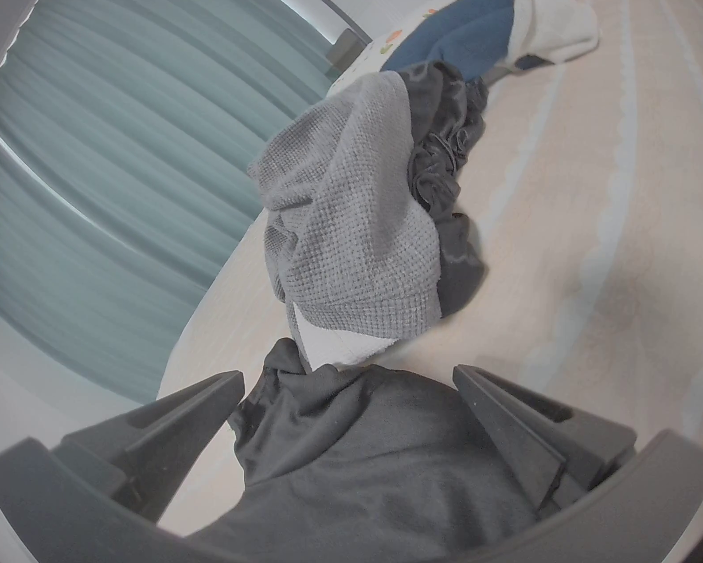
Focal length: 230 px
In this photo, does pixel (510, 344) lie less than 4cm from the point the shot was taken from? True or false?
False

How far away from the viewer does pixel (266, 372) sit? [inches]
8.7in

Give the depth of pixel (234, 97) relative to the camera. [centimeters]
90.4cm

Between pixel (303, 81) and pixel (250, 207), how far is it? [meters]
0.808m

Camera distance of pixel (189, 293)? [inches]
52.4in

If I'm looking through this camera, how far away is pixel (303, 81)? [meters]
1.006m

